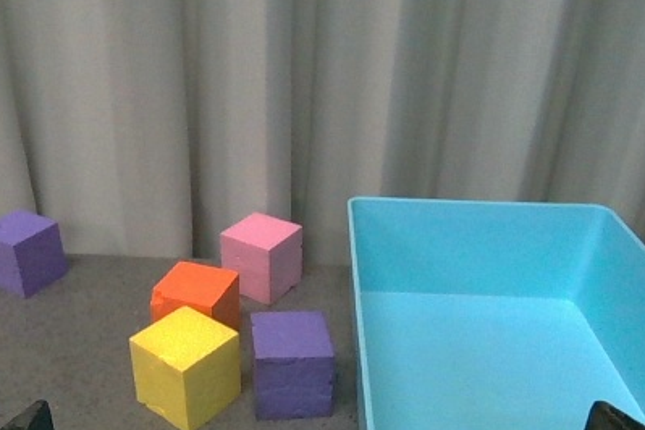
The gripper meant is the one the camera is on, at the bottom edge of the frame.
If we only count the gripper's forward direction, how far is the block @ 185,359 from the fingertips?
Roughly 29.3 cm.
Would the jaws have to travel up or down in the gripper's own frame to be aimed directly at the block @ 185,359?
Down.
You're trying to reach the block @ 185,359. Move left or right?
Left.
